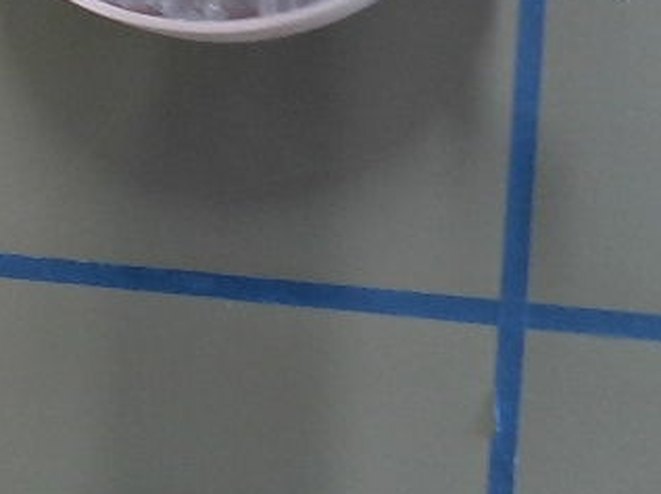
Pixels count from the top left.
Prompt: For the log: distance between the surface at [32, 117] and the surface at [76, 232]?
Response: 5 cm

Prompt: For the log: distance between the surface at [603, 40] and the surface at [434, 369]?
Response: 14 cm

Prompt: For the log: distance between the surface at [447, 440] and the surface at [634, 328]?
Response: 8 cm

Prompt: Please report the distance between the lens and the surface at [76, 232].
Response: 39 cm

